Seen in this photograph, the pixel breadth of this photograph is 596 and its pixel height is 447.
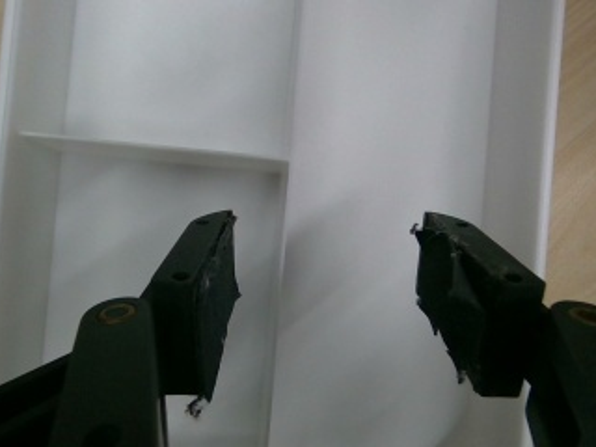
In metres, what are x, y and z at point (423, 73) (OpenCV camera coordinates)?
(0.047, -0.056, 0.150)

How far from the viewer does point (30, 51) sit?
11.4 centimetres

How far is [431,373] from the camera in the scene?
15.1 cm

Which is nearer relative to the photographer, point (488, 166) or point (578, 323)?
point (578, 323)

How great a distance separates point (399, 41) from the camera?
0.15 m

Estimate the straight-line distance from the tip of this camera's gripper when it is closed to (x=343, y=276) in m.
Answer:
0.04

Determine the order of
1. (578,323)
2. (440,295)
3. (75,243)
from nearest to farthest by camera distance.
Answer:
(578,323) → (440,295) → (75,243)

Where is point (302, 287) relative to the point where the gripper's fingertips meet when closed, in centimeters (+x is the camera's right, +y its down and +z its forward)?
(-0.7, 1.6, 3.2)

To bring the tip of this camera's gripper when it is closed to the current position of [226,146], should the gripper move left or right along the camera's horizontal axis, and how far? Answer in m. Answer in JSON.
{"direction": "left", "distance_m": 0.034}

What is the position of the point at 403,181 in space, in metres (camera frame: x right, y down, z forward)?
(0.039, -0.015, 0.149)

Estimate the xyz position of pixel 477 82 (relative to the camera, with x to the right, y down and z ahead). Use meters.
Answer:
(0.068, -0.053, 0.153)

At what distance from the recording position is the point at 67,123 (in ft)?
0.45

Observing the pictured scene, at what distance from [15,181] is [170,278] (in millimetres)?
71

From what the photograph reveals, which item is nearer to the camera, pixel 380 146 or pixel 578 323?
pixel 578 323

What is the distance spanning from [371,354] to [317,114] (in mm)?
90

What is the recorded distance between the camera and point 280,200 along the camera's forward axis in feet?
0.47

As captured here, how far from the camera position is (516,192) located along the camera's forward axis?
13.6cm

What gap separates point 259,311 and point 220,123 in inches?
2.67

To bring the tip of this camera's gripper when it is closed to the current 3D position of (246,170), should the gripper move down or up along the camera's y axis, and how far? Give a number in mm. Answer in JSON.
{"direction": "up", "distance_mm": 26}

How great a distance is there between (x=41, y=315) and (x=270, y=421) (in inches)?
3.40

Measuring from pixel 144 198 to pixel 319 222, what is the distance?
0.06 metres

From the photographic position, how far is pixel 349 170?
14.7 cm

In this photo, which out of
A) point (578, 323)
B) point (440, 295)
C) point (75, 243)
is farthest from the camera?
point (75, 243)

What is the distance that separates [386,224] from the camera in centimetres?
14.9

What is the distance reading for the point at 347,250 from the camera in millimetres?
147

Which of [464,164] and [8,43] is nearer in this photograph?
[8,43]

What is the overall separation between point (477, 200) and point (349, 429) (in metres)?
0.10
